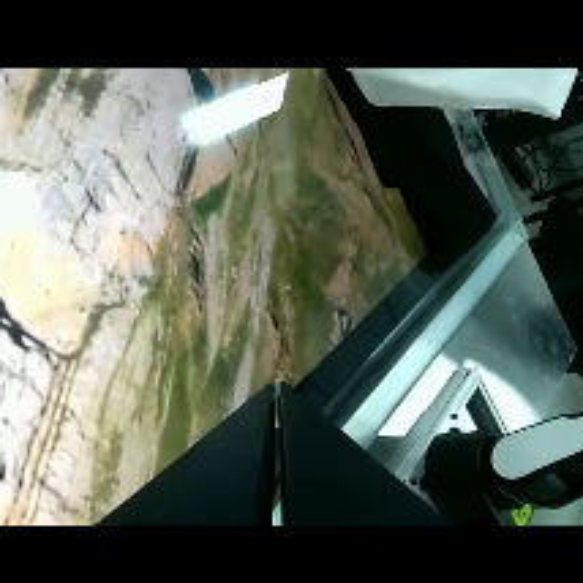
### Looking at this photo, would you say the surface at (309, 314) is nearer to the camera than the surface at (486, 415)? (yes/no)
yes

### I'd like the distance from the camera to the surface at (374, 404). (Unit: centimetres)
77.1 centimeters

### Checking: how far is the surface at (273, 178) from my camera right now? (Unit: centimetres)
73.1 centimeters

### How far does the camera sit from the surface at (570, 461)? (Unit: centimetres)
65.2 centimeters

